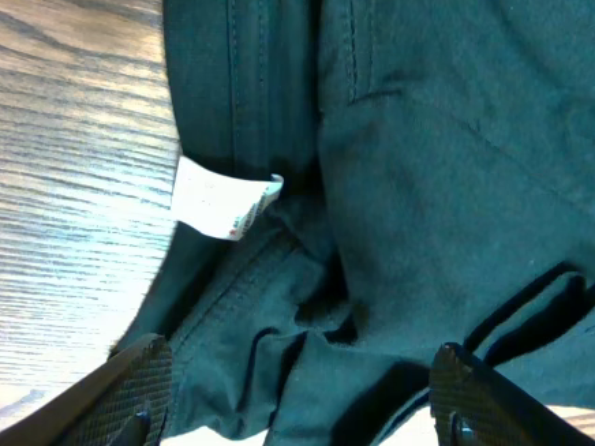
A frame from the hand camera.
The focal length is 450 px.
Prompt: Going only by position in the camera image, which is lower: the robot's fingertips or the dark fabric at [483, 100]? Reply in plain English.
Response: The robot's fingertips are lower in the camera image.

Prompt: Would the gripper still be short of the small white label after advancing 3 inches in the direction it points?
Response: No

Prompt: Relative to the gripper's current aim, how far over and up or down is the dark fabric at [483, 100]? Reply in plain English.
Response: Shift 2 inches to the right and 2 inches up.

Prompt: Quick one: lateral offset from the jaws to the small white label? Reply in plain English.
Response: Roughly 1 inch to the left for the small white label.

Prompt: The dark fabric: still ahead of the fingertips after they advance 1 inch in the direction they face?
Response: Yes

